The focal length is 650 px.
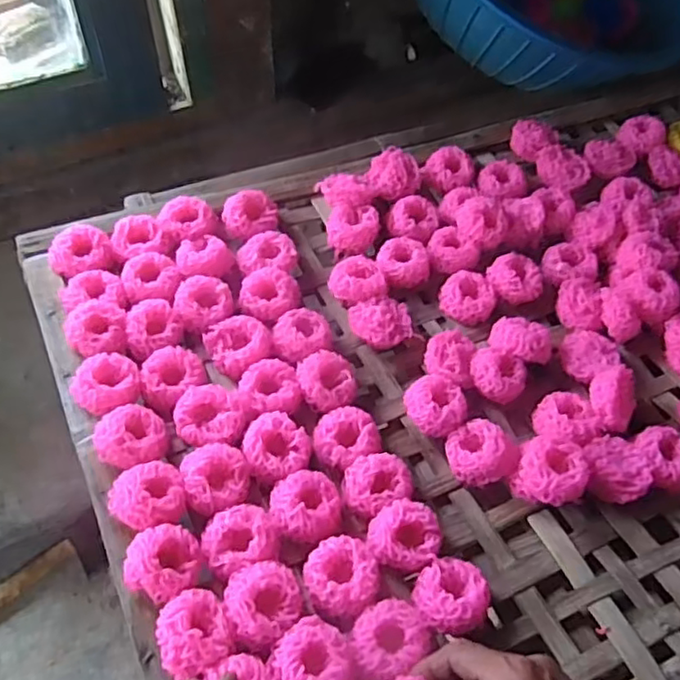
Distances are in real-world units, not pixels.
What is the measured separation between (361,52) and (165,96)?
1.059 ft

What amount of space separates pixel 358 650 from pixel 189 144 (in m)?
0.710

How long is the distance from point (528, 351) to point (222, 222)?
31.6cm

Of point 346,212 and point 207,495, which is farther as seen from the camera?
point 346,212

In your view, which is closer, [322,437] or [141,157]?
[322,437]

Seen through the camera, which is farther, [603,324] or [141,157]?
[141,157]

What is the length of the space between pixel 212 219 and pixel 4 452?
0.739m

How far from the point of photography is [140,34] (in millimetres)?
779

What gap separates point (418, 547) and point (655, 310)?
313 mm

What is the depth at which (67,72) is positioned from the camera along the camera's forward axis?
76.8cm

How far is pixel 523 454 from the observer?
50.6cm

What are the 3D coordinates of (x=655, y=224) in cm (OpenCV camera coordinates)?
(31.6, -11.5, 64.7)

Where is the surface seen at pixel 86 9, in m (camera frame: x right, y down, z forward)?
(-0.278, -0.362, 0.721)

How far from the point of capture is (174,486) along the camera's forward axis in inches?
18.97

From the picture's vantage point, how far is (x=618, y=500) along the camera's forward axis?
19.77 inches

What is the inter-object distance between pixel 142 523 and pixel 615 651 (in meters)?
0.341

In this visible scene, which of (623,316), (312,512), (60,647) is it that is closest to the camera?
(312,512)

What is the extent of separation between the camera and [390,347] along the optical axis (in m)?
0.582

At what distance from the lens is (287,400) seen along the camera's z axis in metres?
0.537

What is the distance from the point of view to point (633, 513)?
1.667 ft

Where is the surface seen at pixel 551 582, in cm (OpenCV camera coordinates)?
(15.8, 18.1, 48.4)

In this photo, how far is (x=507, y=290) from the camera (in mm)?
616

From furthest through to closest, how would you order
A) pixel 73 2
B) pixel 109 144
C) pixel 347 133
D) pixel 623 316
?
1. pixel 347 133
2. pixel 109 144
3. pixel 73 2
4. pixel 623 316
